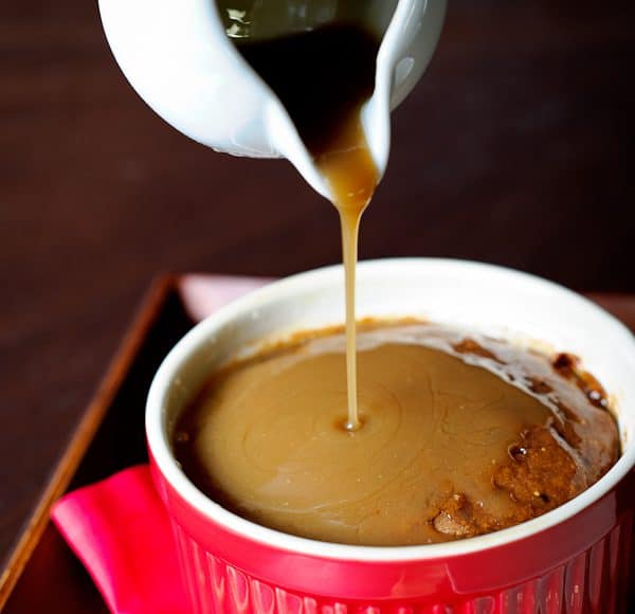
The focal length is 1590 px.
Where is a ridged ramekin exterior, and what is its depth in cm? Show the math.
Position in the image: (420, 585)
Endpoints: (183, 573), (628, 569)
Size in pixels = sqrt((628 - 183)^2 + (573 - 569)^2) = 445 px
Physical size ≈ 8.3 cm
Distance = focal length * physical size / size in pixels = 1590 * 8.3 / 445 = 29.7 cm
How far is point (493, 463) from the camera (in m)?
0.32
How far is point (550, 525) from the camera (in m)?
0.29
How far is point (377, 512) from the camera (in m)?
0.31
